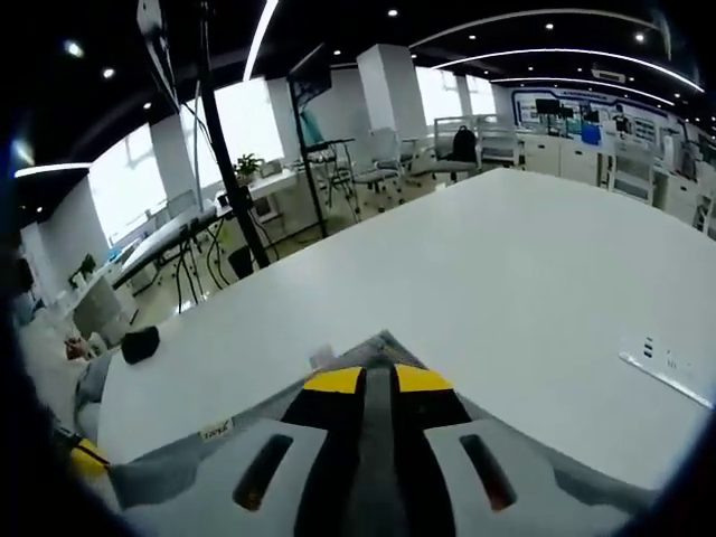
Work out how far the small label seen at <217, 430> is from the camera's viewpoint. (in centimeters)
The camera is 13.1 cm from the small label seen at <217, 430>.

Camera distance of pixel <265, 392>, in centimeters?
It's 16.9 cm away.

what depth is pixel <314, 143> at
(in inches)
Its depth is about 55.8 in.

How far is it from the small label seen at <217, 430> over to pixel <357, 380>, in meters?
Roughly 0.162 m in a straight line.

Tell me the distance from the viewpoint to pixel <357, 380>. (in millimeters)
Roughly 92 mm.

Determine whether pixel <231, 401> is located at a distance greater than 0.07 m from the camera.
yes

